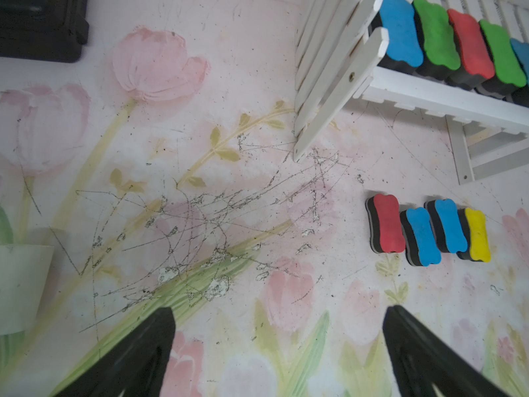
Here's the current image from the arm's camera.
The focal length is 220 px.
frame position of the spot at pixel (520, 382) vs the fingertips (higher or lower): lower
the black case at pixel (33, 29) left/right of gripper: left
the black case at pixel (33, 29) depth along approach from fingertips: 19.5 cm
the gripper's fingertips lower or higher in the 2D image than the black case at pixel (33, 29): lower
